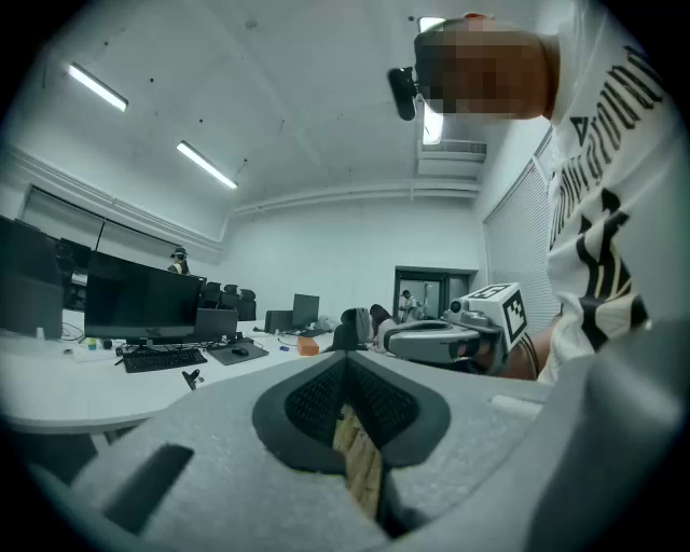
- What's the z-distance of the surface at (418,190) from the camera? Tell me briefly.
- Roughly 2.10 meters.
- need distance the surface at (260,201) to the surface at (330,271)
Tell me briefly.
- roughly 2.12 meters
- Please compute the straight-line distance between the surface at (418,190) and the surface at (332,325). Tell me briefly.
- About 2.31 meters.
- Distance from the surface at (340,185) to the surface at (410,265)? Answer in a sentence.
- It comes to 1.65 meters.
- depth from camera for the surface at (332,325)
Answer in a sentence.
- It's 2.24 meters away.
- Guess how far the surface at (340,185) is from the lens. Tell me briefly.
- Approximately 2.41 meters.
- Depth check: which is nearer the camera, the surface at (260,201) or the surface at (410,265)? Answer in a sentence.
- That's the surface at (410,265).
